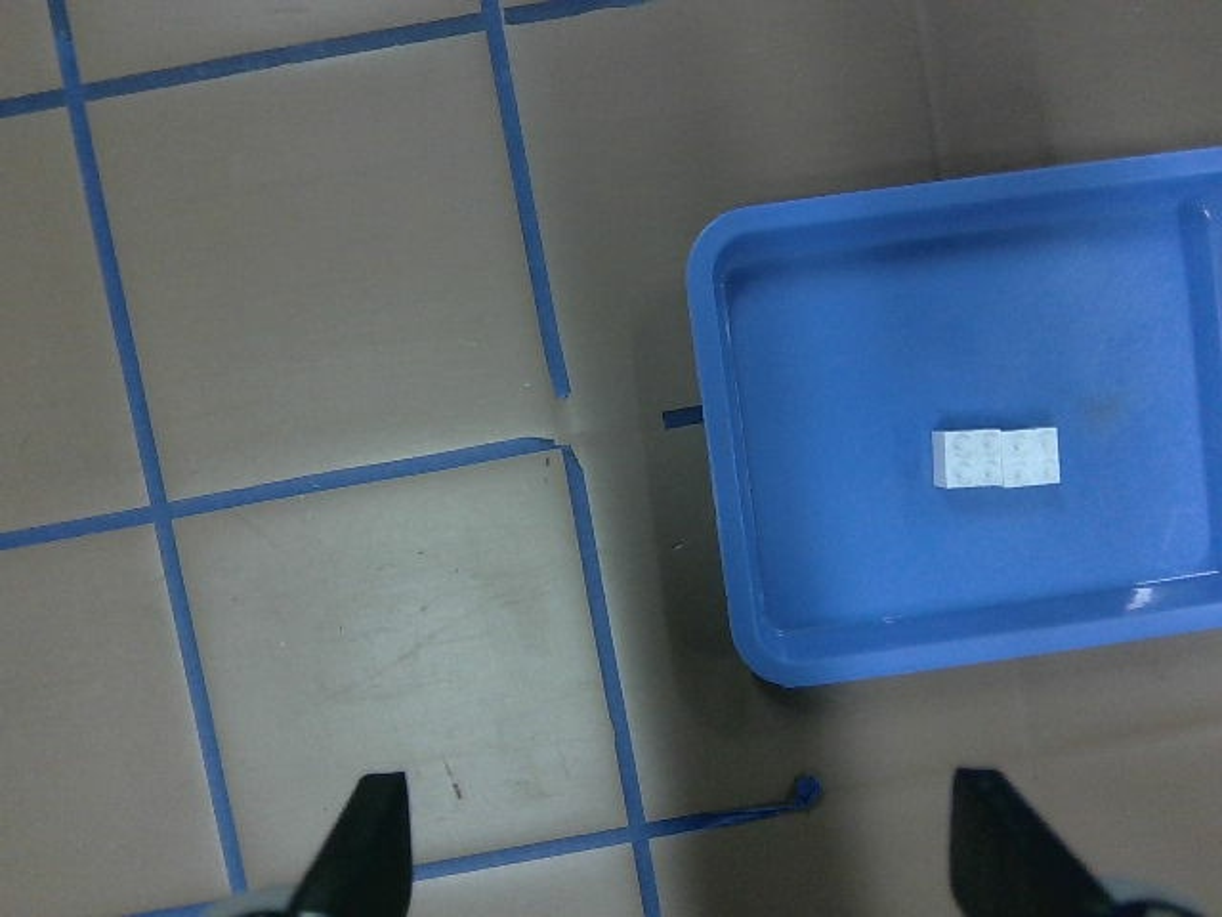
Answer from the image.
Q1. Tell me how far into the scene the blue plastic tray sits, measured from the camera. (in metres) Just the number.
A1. 0.511

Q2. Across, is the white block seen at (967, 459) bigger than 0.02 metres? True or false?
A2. true

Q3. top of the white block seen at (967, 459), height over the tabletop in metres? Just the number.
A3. 0.022

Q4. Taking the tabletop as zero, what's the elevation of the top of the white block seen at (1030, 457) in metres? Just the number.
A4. 0.021

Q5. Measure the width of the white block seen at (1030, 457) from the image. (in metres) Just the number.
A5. 0.032

